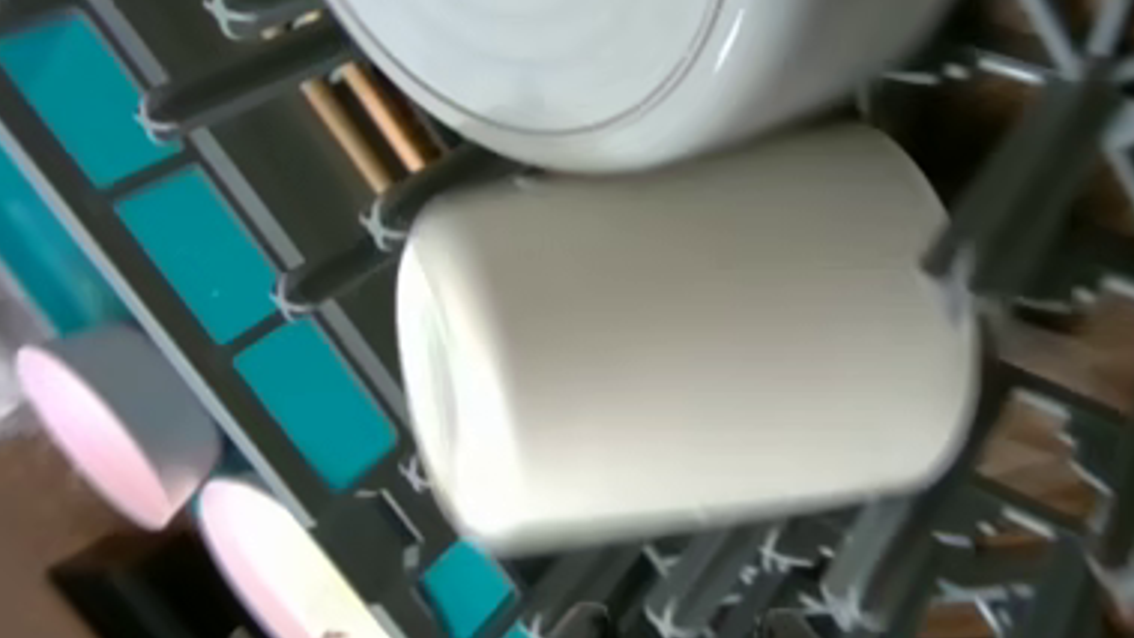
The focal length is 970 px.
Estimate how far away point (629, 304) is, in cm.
15.2
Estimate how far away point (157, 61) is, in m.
0.28
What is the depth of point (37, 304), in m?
0.57
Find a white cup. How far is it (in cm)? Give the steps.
Position in the image: (121, 411)
Edge pixels: (62, 340), (187, 497)
Span in pixels = √((187 - 62)² + (497 - 340)²) = 201 px
Physical span ≈ 10.2 cm
Depth = focal length × physical span / span in pixels = 970 × 10.2 / 201 = 49.2 cm
